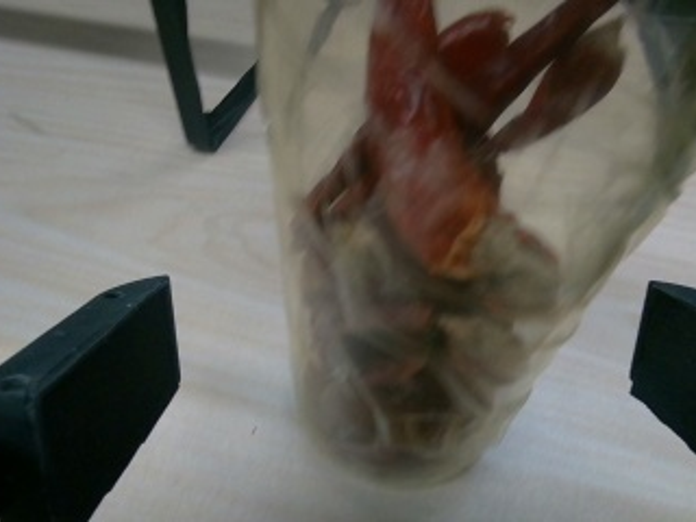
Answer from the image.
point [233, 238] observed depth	193 millimeters
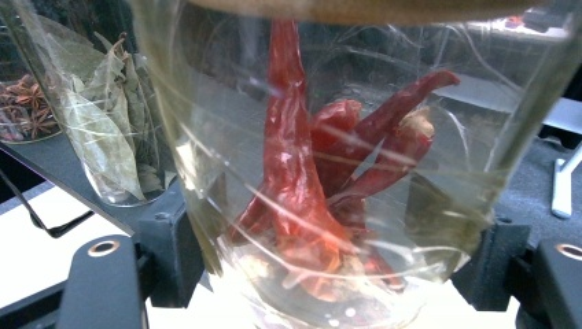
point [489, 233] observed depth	70 millimeters
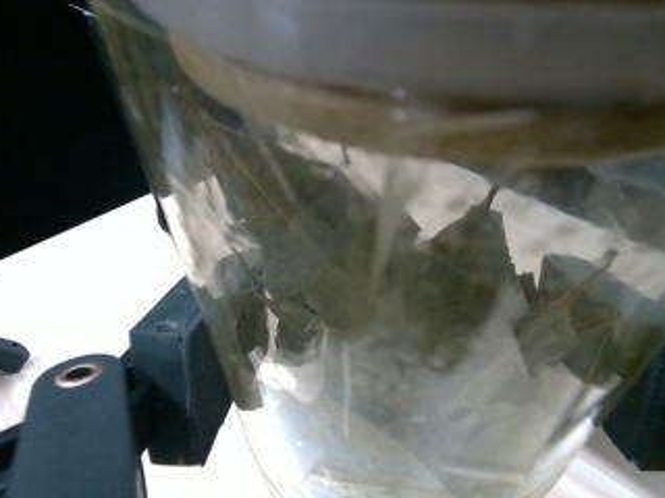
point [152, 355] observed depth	70 millimeters
